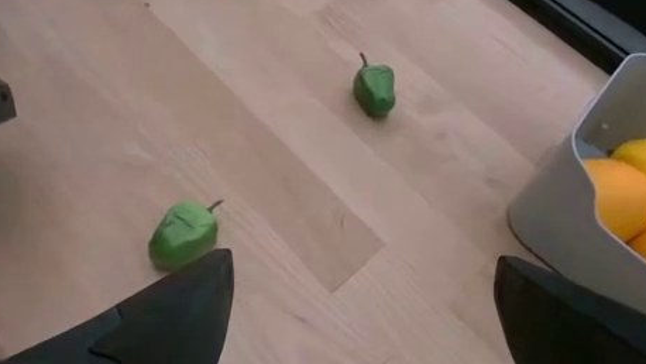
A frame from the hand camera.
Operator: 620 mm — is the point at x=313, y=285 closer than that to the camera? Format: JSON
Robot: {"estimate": true}
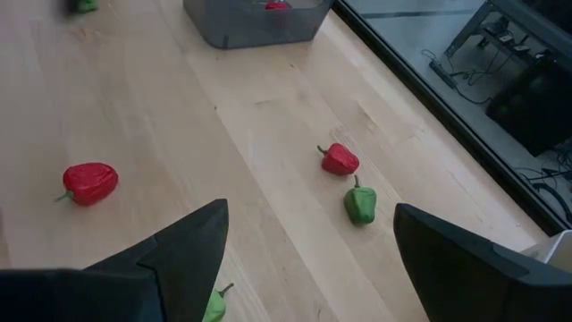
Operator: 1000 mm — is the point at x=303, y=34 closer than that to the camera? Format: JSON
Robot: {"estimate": true}
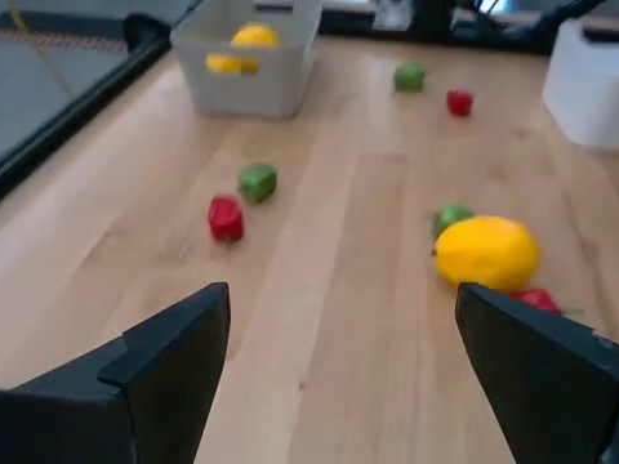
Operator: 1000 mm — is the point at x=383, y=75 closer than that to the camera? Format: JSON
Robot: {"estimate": true}
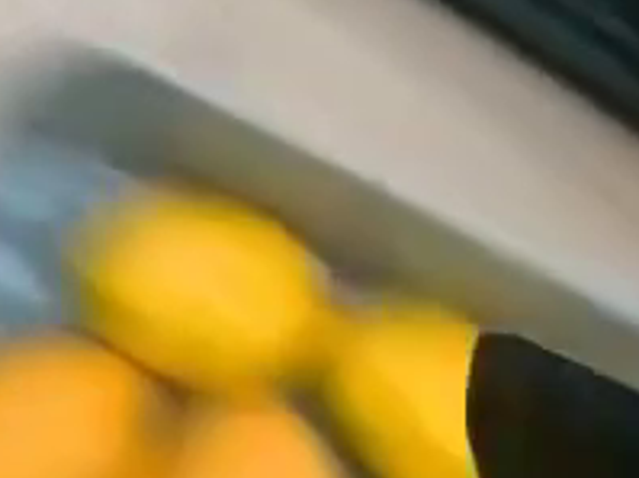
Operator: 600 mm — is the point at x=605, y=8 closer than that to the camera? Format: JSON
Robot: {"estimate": true}
